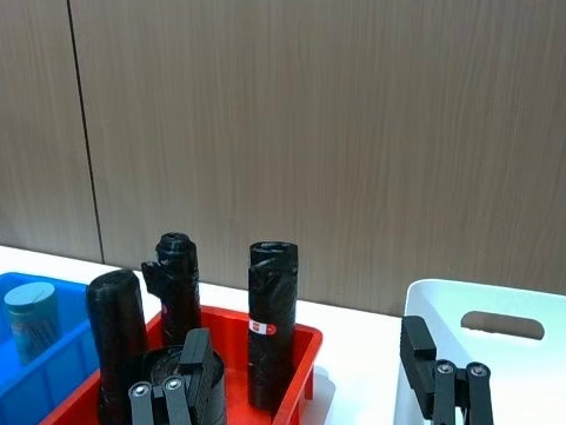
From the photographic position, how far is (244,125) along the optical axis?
596 mm

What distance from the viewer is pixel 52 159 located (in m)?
0.714

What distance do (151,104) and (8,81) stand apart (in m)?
0.243

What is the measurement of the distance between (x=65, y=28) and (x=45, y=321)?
1.290ft

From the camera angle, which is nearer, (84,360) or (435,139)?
(84,360)

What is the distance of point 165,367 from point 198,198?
442mm

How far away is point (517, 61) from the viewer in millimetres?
468

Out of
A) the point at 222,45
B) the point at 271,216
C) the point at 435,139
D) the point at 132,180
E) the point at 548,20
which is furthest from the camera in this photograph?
the point at 132,180

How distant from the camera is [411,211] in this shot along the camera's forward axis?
0.563 m

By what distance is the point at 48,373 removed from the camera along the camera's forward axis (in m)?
0.434

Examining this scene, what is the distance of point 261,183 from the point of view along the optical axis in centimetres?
61.6

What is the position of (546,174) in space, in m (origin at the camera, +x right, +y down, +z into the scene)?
(0.289, -0.041, 0.496)

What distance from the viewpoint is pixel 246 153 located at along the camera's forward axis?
1.996 ft

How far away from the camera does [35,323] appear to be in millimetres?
499

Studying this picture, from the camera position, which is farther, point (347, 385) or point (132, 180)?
point (132, 180)

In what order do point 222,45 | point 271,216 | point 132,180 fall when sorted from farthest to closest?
1. point 132,180
2. point 271,216
3. point 222,45

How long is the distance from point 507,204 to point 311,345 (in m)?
0.277

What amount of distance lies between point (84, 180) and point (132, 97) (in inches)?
6.43

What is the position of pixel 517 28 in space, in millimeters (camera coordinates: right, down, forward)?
(240, -188, 458)

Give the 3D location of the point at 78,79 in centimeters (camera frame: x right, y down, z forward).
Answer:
(-29.0, -18.9, 65.3)

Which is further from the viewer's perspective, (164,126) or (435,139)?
(164,126)

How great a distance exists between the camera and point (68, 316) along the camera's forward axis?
1.776 ft

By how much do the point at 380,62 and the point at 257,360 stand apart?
0.344 m
